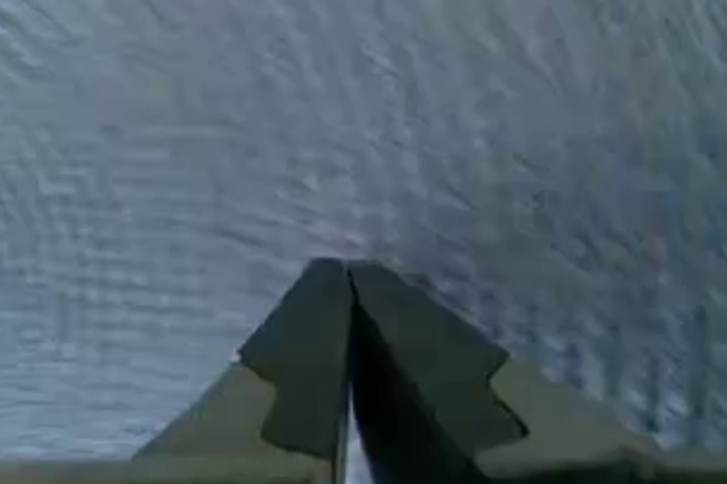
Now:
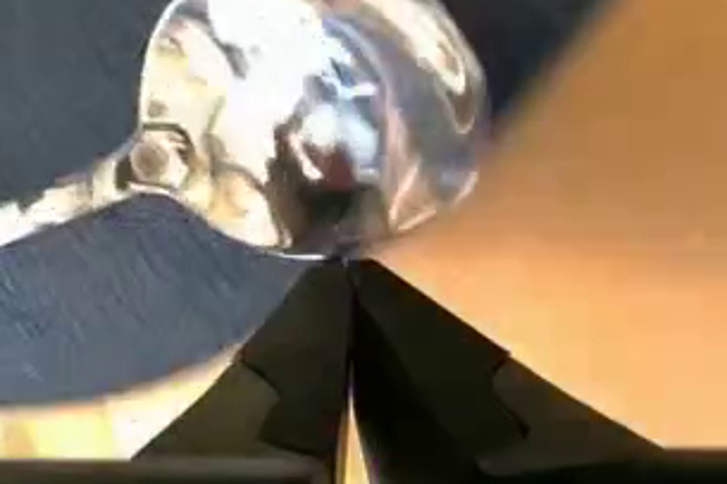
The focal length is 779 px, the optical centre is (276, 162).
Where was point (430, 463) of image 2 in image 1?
on the gripper
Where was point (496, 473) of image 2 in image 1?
on the gripper
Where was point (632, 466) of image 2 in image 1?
on the gripper
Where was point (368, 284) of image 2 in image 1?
on the gripper
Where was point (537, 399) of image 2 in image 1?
on the gripper
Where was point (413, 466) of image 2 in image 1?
on the gripper
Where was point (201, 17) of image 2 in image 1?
out of view
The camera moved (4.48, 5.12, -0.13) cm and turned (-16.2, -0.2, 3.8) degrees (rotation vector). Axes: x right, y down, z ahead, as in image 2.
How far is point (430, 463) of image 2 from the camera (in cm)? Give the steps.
Same point in image 1: it moves with the camera, so can't triangulate
Depth by eye ~ 6.9 cm
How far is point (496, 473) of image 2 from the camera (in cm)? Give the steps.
Same point in image 1: it moves with the camera, so can't triangulate
Depth by eye ~ 5.5 cm
